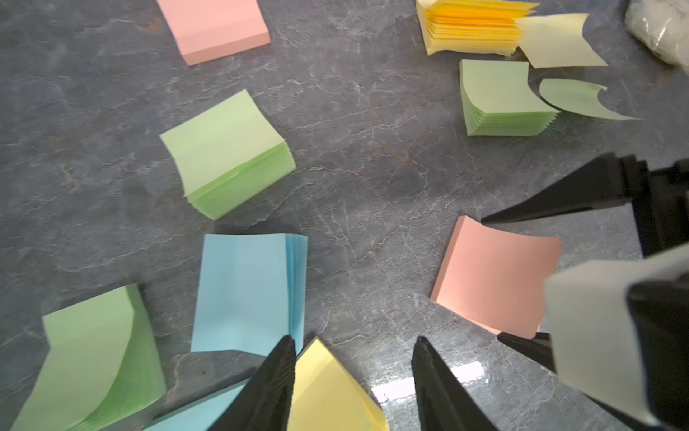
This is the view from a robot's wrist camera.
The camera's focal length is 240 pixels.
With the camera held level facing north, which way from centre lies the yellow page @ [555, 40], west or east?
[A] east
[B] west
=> [A] east
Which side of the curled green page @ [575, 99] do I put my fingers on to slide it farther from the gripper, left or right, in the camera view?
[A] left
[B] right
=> [A] left
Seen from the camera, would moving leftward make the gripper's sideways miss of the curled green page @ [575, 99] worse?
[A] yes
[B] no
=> [A] yes
